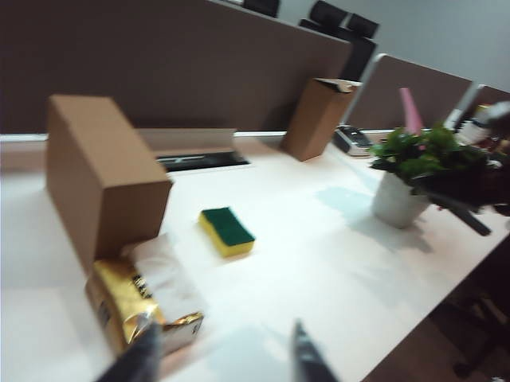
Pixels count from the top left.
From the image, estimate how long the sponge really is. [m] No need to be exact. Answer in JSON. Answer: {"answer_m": 0.11}
